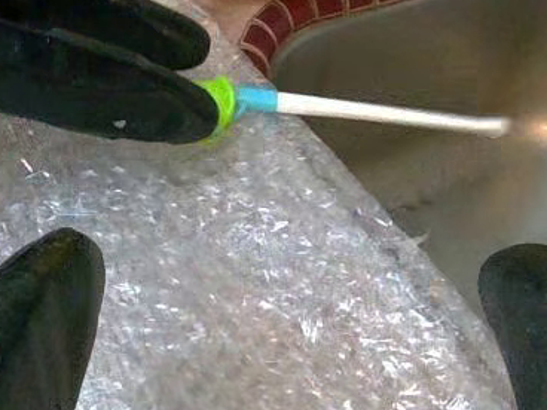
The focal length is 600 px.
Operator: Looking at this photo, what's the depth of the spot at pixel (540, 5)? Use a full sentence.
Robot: From the lens, the spot at pixel (540, 5) is about 39.4 cm away.
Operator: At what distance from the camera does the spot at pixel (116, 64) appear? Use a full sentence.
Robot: The z-distance from the camera to the spot at pixel (116, 64) is 16.2 cm.
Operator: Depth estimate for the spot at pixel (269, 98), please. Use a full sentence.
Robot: The distance from the camera to the spot at pixel (269, 98) is 21.3 cm.
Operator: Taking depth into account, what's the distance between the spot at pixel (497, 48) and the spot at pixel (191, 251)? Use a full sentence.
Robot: The estimated distance from the spot at pixel (191, 251) to the spot at pixel (497, 48) is 31.3 cm.
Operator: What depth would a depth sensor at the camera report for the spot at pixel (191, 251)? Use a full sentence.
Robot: The spot at pixel (191, 251) has a depth from the camera of 16.8 cm.
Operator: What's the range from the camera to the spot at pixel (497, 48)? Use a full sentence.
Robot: The spot at pixel (497, 48) is at a depth of 40.4 cm.
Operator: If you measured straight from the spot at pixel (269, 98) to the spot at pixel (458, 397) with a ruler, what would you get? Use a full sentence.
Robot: Measured point to point, the spot at pixel (269, 98) and the spot at pixel (458, 397) are 11.8 cm apart.
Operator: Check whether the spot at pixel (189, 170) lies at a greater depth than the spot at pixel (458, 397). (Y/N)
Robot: Y.
